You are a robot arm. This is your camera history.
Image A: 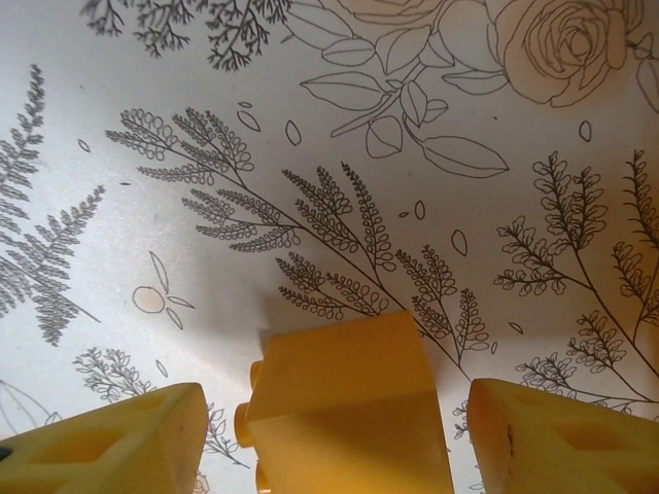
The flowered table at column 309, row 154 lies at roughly 9.3 centimetres from the camera.
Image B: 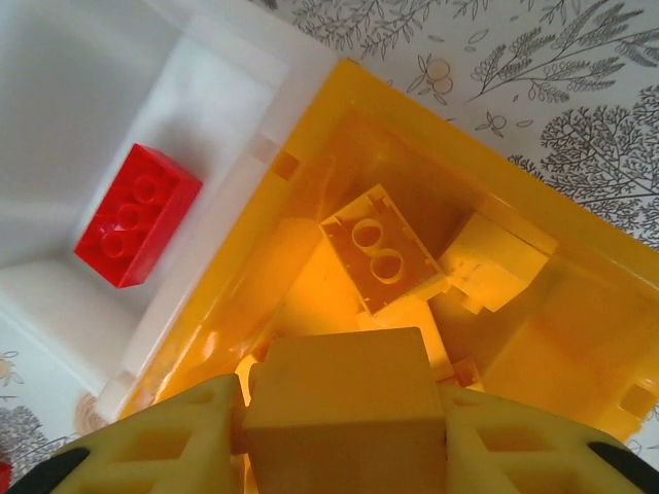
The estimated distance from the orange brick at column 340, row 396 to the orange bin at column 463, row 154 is 7.1 centimetres.
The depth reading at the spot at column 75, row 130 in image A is 9.2 centimetres.
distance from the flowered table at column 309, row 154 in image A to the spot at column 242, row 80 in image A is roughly 2.2 centimetres
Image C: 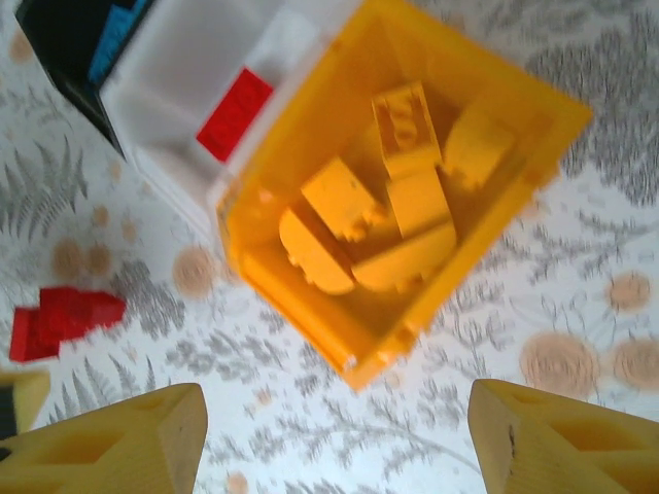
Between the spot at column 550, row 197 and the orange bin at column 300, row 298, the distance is 15.9 centimetres.
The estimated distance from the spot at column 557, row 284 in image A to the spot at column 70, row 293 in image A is 12.7 centimetres.
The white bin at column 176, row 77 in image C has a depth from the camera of 27.8 centimetres.
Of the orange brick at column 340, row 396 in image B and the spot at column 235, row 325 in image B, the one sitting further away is the spot at column 235, row 325 in image B.
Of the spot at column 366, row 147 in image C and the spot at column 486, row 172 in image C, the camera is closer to the spot at column 486, row 172 in image C.
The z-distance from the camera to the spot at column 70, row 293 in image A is 10.6 centimetres.
